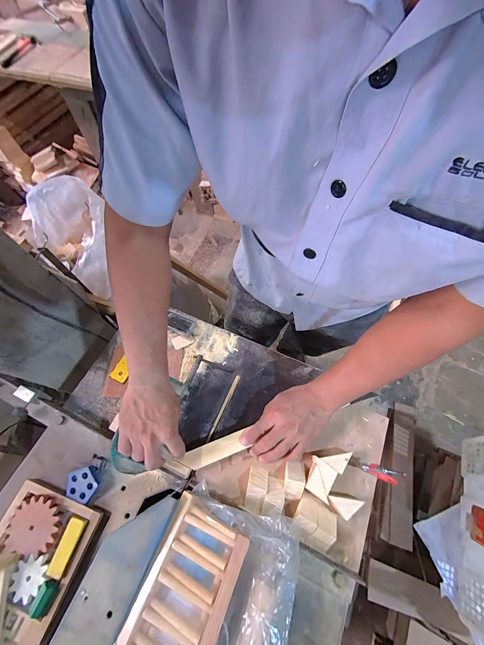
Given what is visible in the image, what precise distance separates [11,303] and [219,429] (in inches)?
20.14

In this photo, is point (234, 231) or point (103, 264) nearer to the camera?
point (103, 264)

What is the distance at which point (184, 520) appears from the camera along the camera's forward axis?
38.0cm

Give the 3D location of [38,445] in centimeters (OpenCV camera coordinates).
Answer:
(-39.8, 24.1, 50.2)

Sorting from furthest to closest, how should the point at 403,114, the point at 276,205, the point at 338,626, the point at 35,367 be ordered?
1. the point at 35,367
2. the point at 338,626
3. the point at 276,205
4. the point at 403,114

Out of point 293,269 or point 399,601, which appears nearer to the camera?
point 293,269

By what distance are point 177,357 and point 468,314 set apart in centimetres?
49.0

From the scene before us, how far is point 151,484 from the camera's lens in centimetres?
46.9

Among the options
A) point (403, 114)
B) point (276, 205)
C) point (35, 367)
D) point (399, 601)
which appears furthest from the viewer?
point (399, 601)

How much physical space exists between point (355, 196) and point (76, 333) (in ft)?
2.637

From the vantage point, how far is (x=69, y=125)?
179.5 centimetres

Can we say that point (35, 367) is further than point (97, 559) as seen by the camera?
Yes

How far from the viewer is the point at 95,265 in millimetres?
735

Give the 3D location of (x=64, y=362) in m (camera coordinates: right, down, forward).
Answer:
(-0.519, 0.118, 0.749)

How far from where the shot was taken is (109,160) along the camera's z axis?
26.6 cm

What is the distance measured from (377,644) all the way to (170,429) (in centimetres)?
118.1

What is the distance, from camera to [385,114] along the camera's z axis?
157 millimetres

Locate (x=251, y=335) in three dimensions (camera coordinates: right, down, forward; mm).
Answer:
(24, 33, 654)

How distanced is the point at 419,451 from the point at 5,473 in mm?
1546

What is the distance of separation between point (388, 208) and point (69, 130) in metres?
2.440

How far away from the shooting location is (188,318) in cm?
60.2

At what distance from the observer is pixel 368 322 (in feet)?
1.902

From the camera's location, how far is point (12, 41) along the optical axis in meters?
1.136
